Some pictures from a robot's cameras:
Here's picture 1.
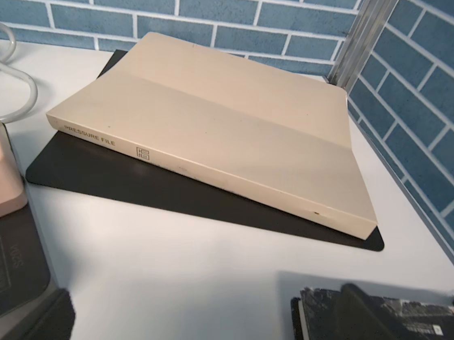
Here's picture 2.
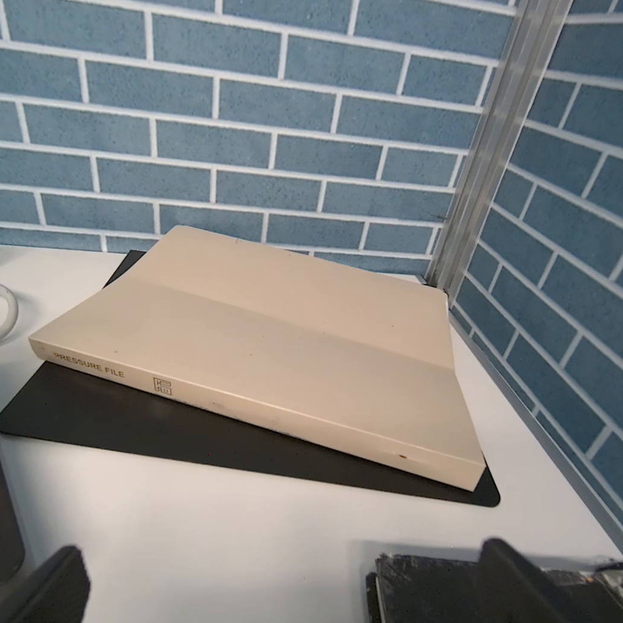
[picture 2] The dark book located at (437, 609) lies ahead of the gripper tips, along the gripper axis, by 4.2 cm.
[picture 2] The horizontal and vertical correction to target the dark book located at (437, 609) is 7.2 cm right and 9.2 cm down.
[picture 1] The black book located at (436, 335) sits 16.2 cm from the camera.
